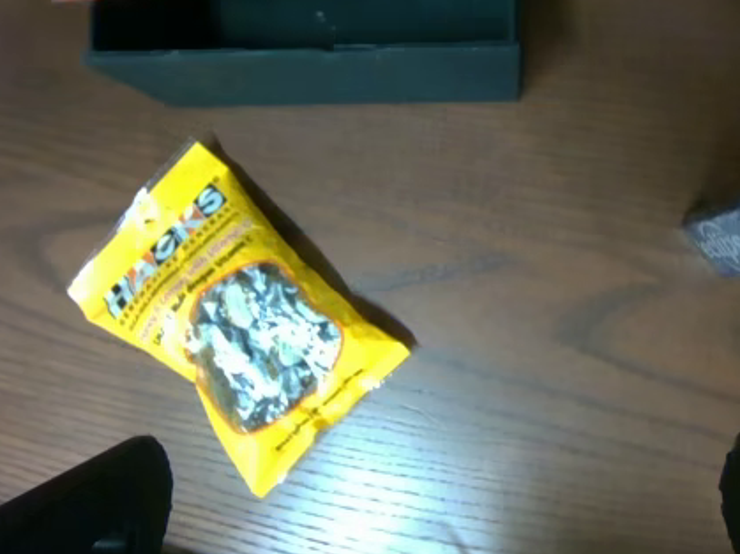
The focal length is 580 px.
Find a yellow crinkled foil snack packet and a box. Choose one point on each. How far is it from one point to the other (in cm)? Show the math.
Yellow crinkled foil snack packet: pixel (193, 286), depth ≈ 29.8 cm
Box: pixel (295, 29), depth ≈ 32.5 cm
Offset in the image plane ≈ 15.3 cm
Depth offset = 32.5 - 29.8 = 2.7 cm
Total distance = sqrt(offset in the image plane^2 + depth offset^2) = sqrt(15.3^2 + 2.7^2) = 15.5 cm
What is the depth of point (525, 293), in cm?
31.1
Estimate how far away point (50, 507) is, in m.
0.069
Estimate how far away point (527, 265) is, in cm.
31.1
